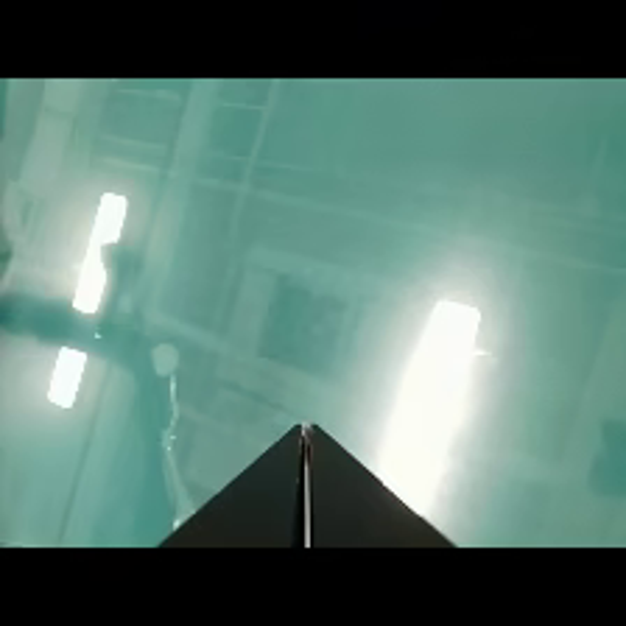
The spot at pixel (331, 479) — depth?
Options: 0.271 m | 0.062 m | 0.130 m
0.130 m
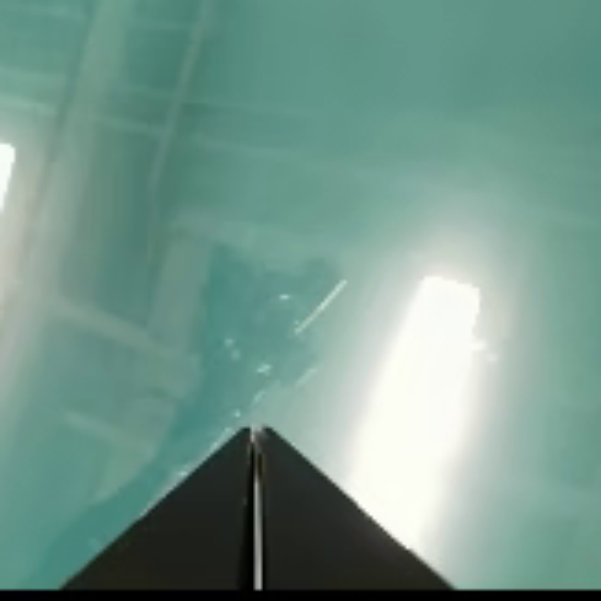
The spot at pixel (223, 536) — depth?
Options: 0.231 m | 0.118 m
0.118 m
